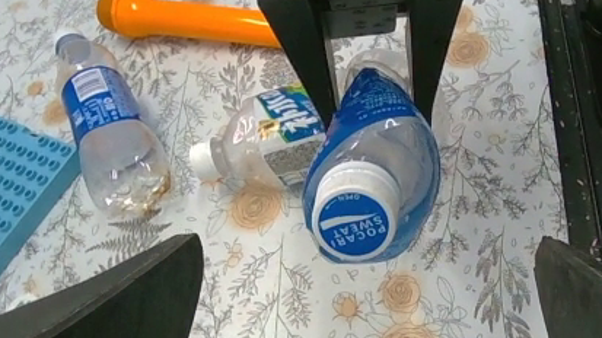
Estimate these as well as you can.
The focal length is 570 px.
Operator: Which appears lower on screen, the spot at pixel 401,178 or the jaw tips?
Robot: The jaw tips are lower in the camera image.
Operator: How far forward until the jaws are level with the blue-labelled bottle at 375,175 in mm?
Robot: The blue-labelled bottle at 375,175: 48 mm.
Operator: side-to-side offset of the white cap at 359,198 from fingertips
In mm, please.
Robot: Roughly 4 mm left for the white cap at 359,198.
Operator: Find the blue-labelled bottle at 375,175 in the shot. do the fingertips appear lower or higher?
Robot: The fingertips are lower in the shot.
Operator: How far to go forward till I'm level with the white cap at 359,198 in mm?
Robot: Looks like 37 mm.
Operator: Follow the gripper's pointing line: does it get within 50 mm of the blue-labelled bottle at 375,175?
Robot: Yes.
